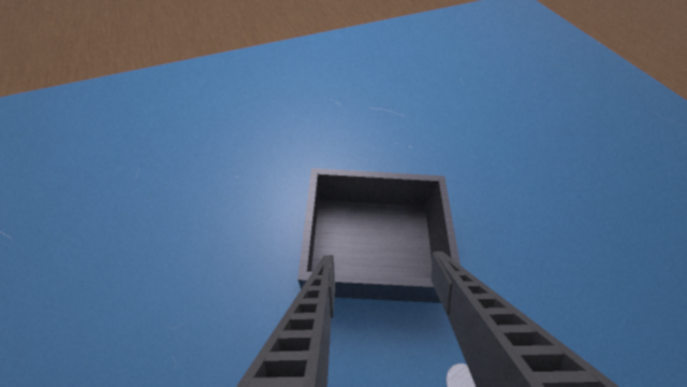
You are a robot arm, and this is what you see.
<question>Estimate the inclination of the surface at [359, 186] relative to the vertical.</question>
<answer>~0°.</answer>
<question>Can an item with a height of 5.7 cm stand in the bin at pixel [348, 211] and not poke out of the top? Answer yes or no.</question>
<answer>No.</answer>
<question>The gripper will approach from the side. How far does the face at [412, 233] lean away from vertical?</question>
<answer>~90°.</answer>
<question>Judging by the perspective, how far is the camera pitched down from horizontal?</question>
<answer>~58°.</answer>
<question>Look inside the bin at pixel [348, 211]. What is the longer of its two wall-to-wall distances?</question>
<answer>~9.2 cm.</answer>
